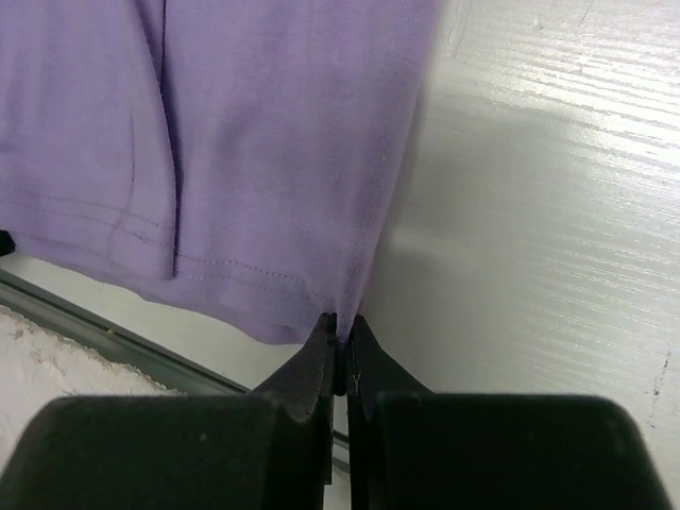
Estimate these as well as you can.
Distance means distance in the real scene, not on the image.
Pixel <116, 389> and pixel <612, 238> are 21.9 centimeters apart.
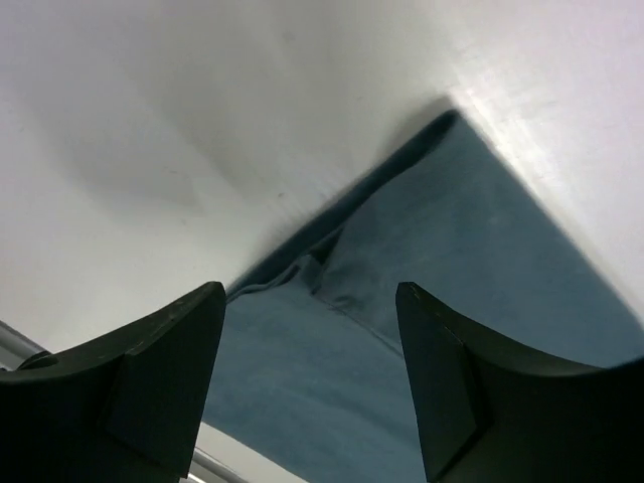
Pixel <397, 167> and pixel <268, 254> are 7.2 centimeters apart.
